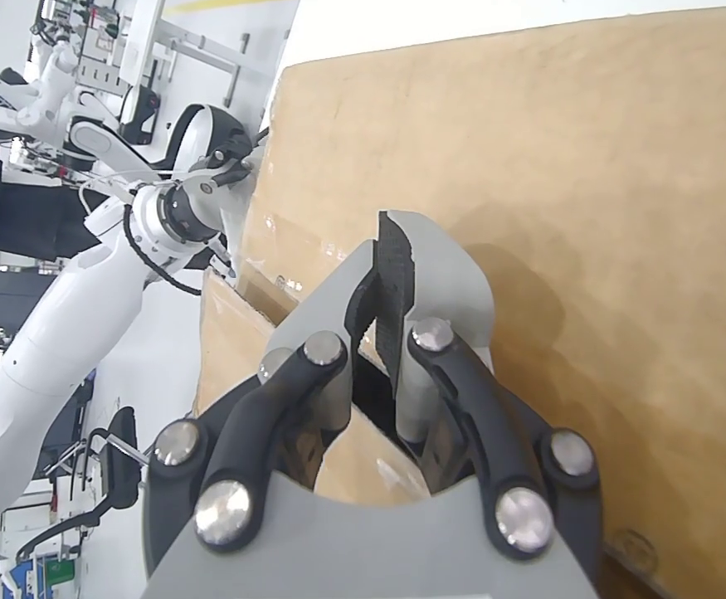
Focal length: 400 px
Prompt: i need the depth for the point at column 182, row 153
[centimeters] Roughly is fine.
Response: 201 cm

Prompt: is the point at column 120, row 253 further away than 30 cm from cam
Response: Yes

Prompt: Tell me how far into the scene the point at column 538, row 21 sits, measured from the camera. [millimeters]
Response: 258 mm

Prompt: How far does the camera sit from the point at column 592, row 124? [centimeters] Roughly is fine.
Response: 8 cm

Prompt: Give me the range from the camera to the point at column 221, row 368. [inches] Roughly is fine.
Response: 9 in

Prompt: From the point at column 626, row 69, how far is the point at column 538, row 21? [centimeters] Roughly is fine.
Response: 25 cm

